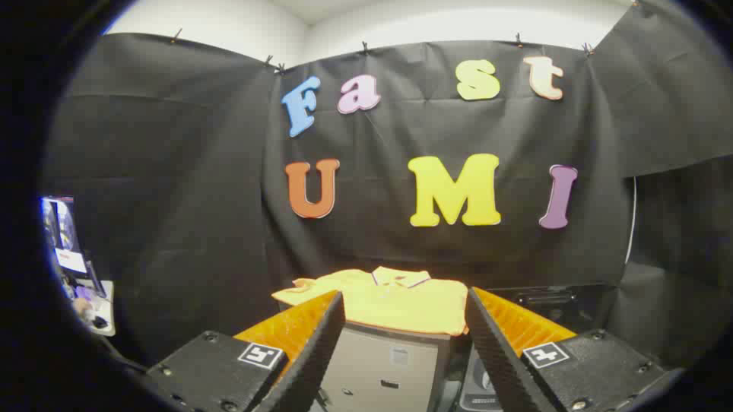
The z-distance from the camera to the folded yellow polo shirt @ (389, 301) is 497 millimeters.
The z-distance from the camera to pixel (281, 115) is 1223 millimeters.
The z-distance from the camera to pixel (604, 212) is 611 millimeters.
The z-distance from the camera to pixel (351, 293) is 546 millimeters.
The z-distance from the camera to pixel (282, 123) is 1218 millimeters.
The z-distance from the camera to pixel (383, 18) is 1034 millimeters.
